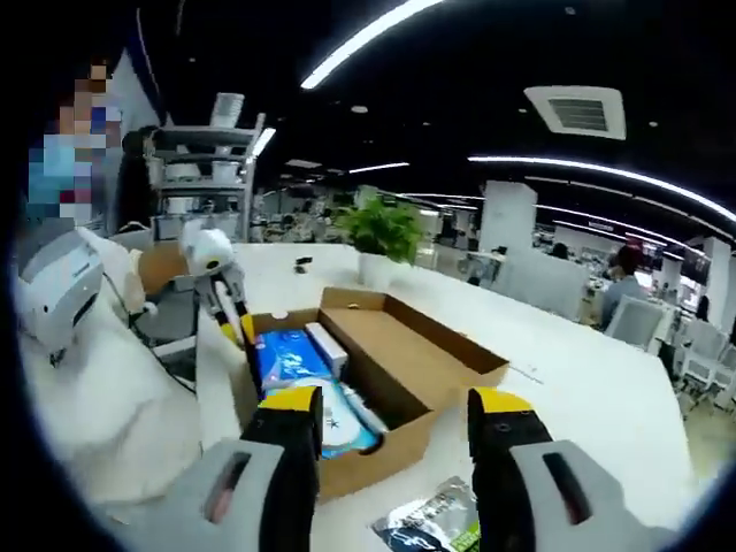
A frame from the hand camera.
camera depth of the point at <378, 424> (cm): 25.7
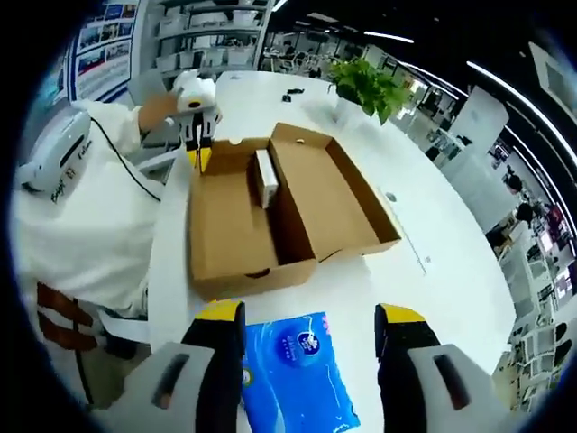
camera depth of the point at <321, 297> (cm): 30.0
